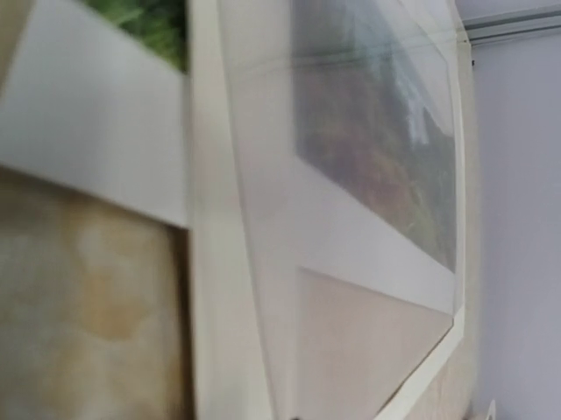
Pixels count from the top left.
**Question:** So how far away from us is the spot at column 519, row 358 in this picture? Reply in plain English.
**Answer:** Seen from the camera, the spot at column 519, row 358 lies at a depth of 53.3 centimetres.

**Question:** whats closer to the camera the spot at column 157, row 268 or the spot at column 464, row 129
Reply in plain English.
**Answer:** Between the spot at column 157, row 268 and the spot at column 464, row 129, the lens is nearest to the spot at column 157, row 268.

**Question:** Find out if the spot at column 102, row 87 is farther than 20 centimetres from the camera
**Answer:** No.

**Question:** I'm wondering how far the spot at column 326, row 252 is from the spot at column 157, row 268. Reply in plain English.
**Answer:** distance from the spot at column 157, row 268 to the spot at column 326, row 252 is roughly 8.5 centimetres

